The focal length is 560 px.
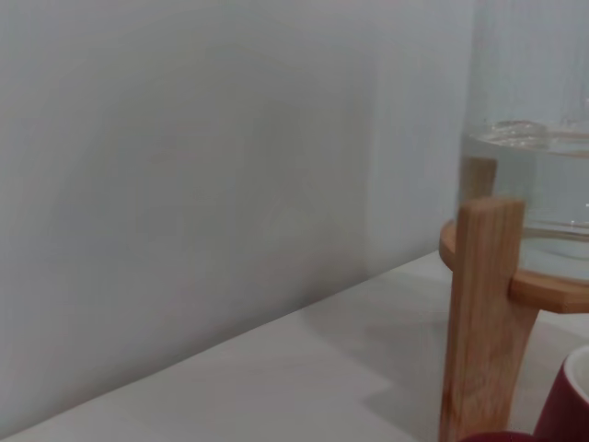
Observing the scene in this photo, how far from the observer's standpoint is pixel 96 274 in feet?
1.176

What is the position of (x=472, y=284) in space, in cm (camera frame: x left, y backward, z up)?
(-9.1, -27.9, -3.1)

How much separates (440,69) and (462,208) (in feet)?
1.040

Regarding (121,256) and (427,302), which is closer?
(121,256)

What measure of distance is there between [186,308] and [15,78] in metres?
0.194

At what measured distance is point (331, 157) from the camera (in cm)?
47.9

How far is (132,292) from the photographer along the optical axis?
1.244 ft

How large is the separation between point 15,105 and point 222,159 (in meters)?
0.141

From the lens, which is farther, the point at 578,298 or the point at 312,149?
the point at 312,149

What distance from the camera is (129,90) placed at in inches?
13.38

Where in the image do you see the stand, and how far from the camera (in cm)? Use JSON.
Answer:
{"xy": [480, 313], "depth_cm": 28.5}

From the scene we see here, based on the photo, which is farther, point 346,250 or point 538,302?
point 346,250

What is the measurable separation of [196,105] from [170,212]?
0.074 meters

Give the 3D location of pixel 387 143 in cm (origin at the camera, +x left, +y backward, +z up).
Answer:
(-9.3, -52.5, 7.5)

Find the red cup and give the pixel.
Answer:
(568,411)

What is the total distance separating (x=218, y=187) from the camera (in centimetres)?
40.5

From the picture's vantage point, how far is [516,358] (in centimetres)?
30.9

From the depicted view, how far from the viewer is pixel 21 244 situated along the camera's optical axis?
32.2cm

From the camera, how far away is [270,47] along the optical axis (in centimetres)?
40.2
